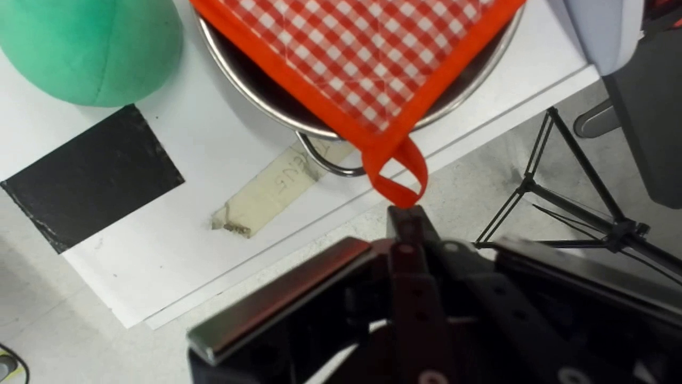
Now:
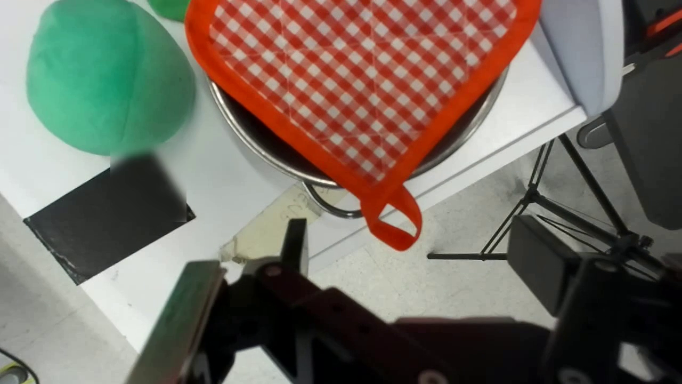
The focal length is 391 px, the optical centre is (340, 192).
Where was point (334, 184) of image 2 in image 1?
[334, 136]
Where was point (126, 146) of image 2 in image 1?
[106, 93]
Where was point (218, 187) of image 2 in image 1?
[209, 149]
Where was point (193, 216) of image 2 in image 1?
[182, 180]
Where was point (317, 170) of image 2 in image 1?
[315, 118]
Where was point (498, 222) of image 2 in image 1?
[494, 211]
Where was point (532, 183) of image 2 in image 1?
[528, 172]
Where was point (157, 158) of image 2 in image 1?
[142, 114]
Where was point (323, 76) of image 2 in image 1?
[323, 12]
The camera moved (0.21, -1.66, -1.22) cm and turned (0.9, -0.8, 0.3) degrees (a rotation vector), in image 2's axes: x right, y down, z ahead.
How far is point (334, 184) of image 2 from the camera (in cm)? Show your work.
Same point in image 1: (334, 136)
Lens distortion: small
Corrected for the turn = (334, 136) rotated by (-0.9, 0.8, -0.3) degrees = (339, 142)
Disparity in y = 142 - 184 = -42 px
Pixels from centre = 142 - 192 = -50 px
Depth = (focal length · move down - pixels from centre · move ahead) / disparity = (391 · (-1.66) - (-50) · (-1.22)) / (-42) = (-649.06 - 61) / (-42) = -710.06 / (-42) = 16.9 cm
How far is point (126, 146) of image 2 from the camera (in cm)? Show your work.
Same point in image 1: (106, 93)
Lens distortion: small
Corrected for the turn = (106, 93) rotated by (-0.9, 0.8, -0.3) degrees = (114, 101)
Disparity in y = 101 - 146 = -45 px
Pixels from centre = 101 - 192 = -91 px
Depth = (focal length · move down - pixels from centre · move ahead) / disparity = (391 · (-1.66) - (-91) · (-1.22)) / (-45) = (-649.06 - 111.02) / (-45) = -760.08 / (-45) = 16.9 cm
